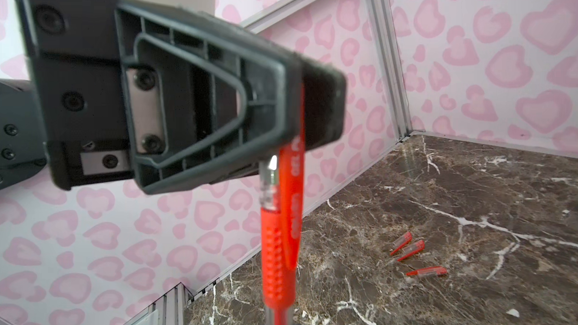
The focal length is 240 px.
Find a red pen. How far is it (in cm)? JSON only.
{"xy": [419, 245], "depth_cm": 38.9}
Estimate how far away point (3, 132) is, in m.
0.136
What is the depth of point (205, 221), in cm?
58.9
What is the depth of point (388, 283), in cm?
37.1
